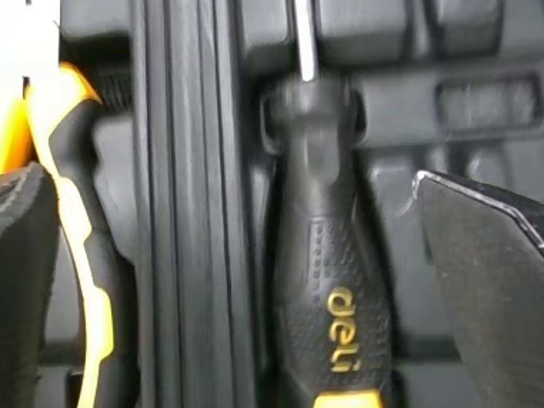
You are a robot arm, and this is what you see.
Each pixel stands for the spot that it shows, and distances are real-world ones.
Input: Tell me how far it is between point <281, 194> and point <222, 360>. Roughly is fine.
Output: Looks like 4 cm.
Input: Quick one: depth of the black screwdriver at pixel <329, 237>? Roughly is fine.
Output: About 13 cm.
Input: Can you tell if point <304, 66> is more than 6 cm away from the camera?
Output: yes
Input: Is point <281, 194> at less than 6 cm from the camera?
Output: no
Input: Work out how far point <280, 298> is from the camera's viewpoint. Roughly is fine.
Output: Approximately 14 cm.
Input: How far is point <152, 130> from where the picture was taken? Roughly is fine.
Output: Estimated at 14 cm.
